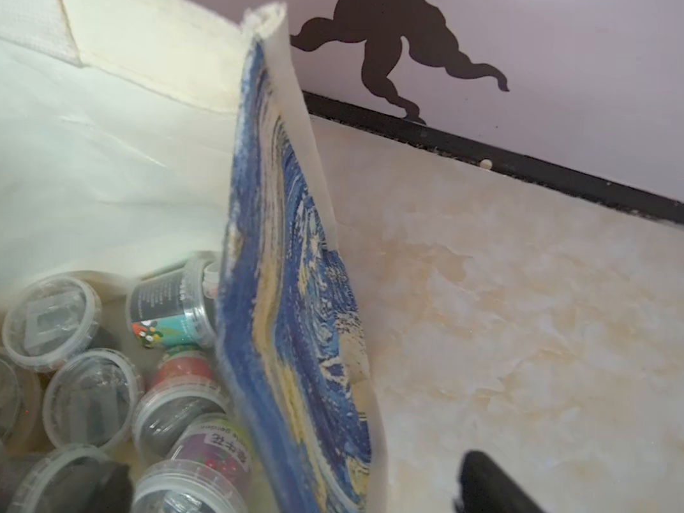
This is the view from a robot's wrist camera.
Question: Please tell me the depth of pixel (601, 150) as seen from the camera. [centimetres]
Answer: Around 43.7 centimetres.

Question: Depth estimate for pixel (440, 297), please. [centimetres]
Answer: Around 39.7 centimetres.

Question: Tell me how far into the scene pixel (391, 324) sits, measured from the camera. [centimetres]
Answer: Around 38.7 centimetres.

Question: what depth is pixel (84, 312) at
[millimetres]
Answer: Around 314 millimetres.

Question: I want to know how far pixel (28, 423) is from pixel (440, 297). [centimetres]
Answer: Around 34.4 centimetres.

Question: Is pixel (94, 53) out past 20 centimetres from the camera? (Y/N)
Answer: N.

